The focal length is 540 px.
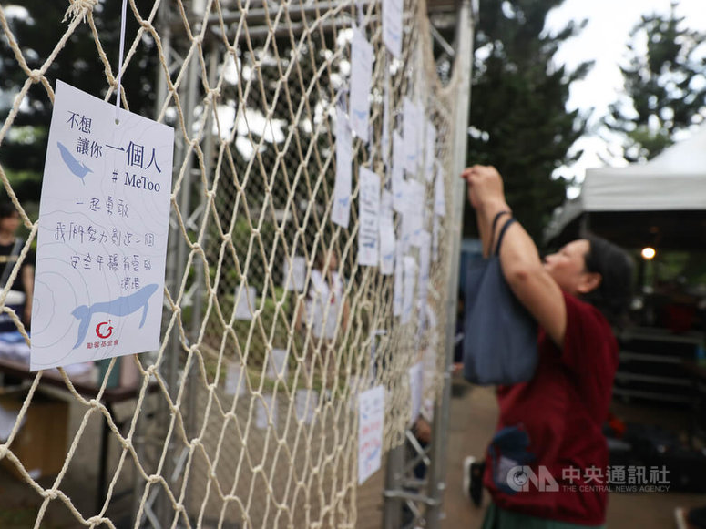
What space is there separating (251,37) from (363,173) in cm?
206

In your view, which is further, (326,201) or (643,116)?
(643,116)

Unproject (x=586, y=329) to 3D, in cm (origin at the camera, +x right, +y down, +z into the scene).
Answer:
(54, 15, 127)

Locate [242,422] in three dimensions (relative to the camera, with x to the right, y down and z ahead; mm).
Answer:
(-724, 1042, 3569)

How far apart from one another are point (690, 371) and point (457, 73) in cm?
352

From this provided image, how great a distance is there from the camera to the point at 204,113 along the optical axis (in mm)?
608

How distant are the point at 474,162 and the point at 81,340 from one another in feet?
21.8

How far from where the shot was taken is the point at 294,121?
860 mm

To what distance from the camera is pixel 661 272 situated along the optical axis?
641 cm

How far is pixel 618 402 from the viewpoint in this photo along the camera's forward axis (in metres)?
5.72

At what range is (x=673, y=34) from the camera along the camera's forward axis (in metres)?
8.69

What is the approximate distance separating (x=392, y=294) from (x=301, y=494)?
7.45 ft

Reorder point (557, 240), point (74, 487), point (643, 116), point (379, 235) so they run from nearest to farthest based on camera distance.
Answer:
point (379, 235)
point (74, 487)
point (557, 240)
point (643, 116)

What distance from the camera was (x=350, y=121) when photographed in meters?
1.00

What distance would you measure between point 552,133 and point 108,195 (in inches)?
285

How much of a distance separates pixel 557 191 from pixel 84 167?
290 inches

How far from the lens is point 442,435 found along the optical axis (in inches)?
82.7

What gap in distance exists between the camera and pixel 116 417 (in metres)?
2.69

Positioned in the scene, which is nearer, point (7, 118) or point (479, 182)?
point (7, 118)

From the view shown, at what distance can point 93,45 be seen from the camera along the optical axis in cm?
51

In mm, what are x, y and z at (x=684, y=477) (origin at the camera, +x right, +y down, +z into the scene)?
(2096, 1347, 3453)

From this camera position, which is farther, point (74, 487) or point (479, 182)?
point (74, 487)

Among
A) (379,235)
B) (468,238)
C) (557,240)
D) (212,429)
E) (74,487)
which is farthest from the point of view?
(468,238)
